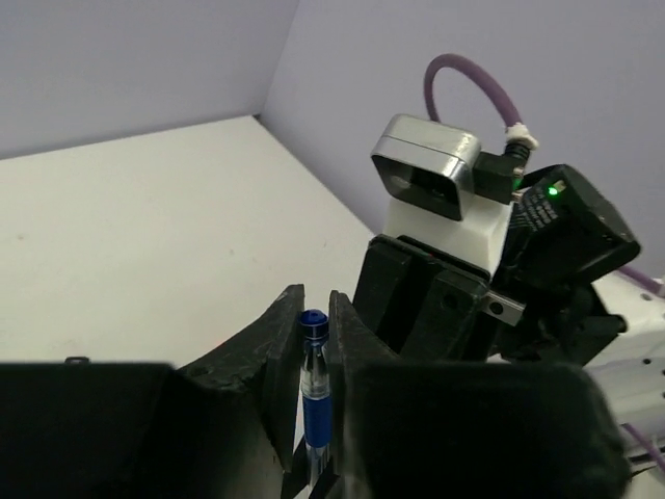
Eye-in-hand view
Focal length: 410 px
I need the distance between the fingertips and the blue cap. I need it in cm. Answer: Approx. 2.6 cm.
